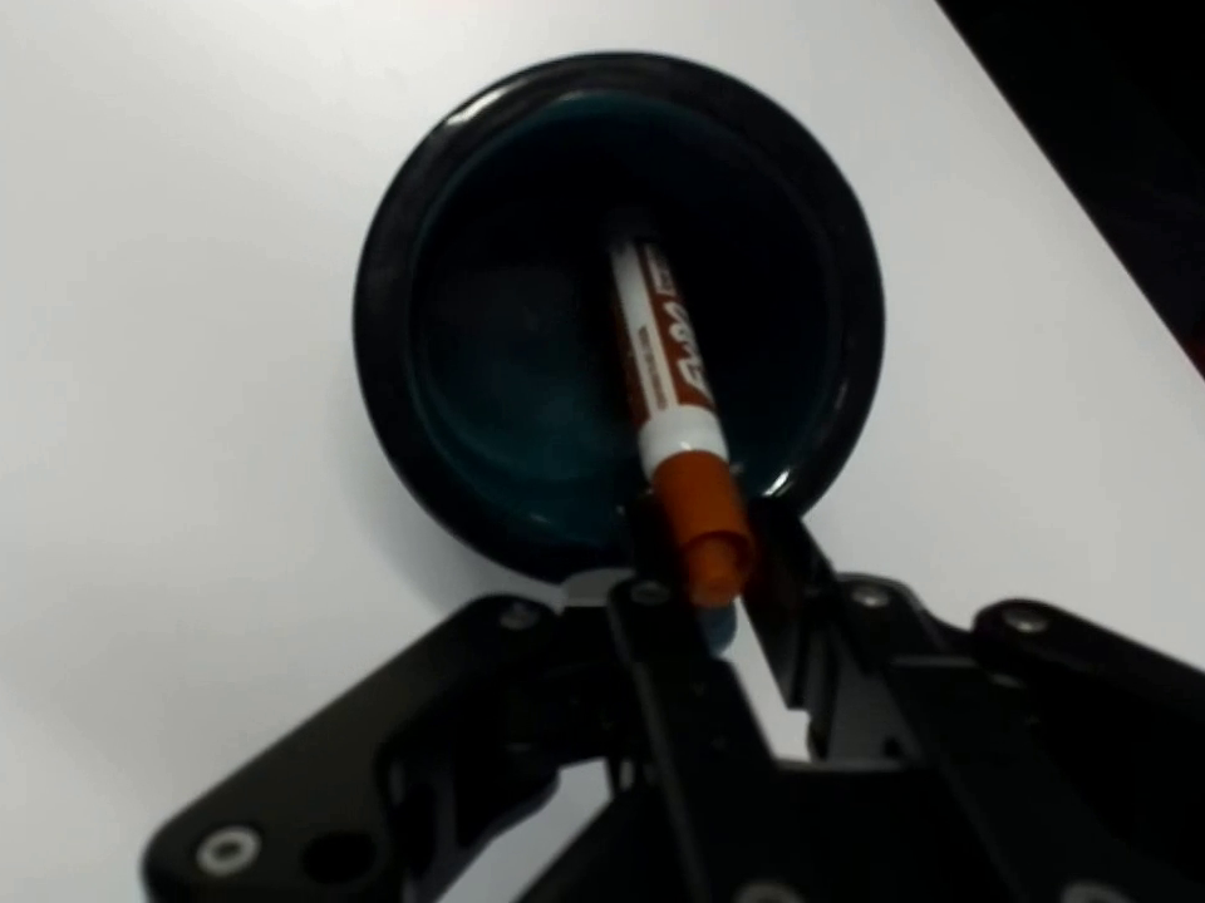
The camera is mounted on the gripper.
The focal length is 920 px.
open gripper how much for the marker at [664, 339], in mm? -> About 15 millimetres, judging by the image.
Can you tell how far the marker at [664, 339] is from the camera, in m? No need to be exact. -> That's 0.18 metres.
